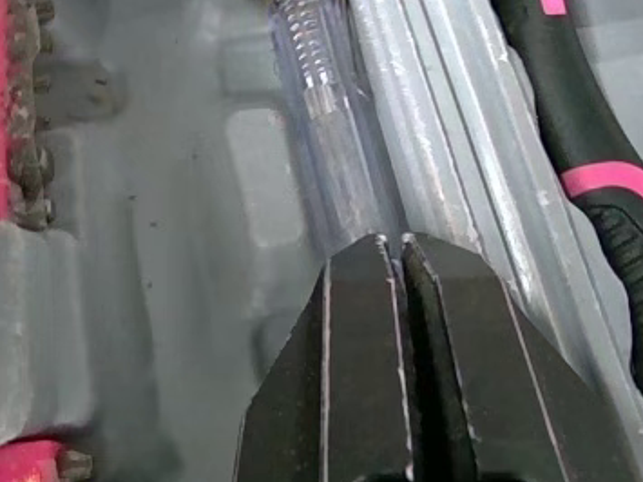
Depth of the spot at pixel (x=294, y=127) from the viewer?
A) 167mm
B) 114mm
B
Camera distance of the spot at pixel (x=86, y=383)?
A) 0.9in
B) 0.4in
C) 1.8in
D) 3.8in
D
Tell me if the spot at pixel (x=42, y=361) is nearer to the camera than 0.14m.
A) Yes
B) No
A
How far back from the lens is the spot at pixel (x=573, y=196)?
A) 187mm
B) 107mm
B
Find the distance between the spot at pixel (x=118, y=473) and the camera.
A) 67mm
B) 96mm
B
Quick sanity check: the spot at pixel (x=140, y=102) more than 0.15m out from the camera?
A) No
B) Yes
A
